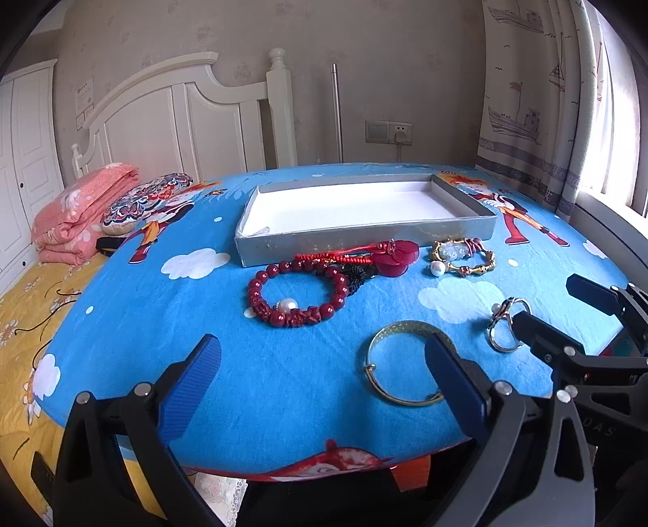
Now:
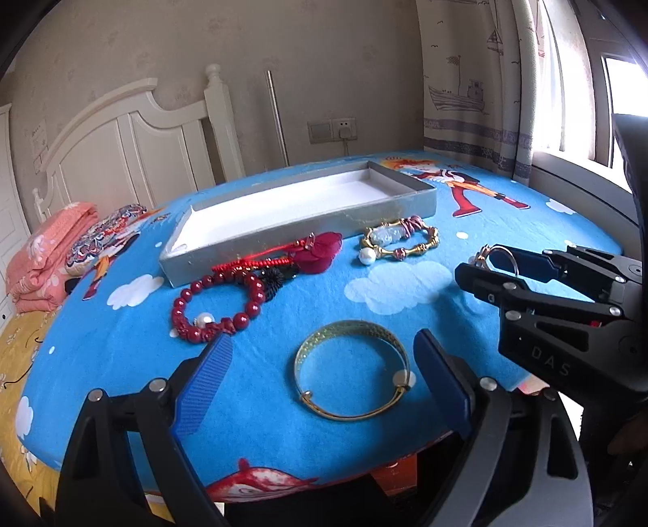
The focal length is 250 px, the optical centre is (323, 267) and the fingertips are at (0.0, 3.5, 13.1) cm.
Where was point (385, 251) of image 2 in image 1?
[452, 266]
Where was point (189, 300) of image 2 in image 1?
[264, 283]
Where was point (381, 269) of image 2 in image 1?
[447, 282]
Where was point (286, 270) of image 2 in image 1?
[366, 270]
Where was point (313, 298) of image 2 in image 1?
[391, 299]
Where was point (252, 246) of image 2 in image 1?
[331, 240]
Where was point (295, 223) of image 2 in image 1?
[375, 226]
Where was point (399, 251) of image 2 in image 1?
[464, 268]
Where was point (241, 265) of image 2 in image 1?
[327, 258]
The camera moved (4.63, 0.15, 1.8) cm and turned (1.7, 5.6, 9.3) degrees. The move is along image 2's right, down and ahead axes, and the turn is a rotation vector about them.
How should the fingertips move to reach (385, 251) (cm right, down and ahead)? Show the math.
Match in image 1: (452, 266)
Lens distortion: too large to triangulate
Estimated depth ≈ 20.6 cm
Right of the camera = (x - centre x) · depth / focal length = (385 - 323) · 20.6 / 250 = 5.1 cm
Down from the camera = (y - centre y) · depth / focal length = (251 - 267) · 20.6 / 250 = -1.3 cm
Offset = (right, down, depth) - fingertips = (5.1, -1.3, 20.6) - (0.0, 3.5, 13.1) = (5.1, -4.8, 7.5) cm
Between the fingers? no
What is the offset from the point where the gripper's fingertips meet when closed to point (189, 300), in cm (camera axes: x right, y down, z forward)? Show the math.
Match in image 1: (264, 283)
Lens distortion: too large to triangulate
Estimated depth ≈ 19.4 cm
Right of the camera ≈ -11.6 cm
Down from the camera ≈ 3.0 cm
Offset = (right, down, depth) - fingertips = (-11.6, 3.0, 19.4) - (0.0, 3.5, 13.1) = (-11.6, -0.5, 6.3) cm
Between the fingers? no
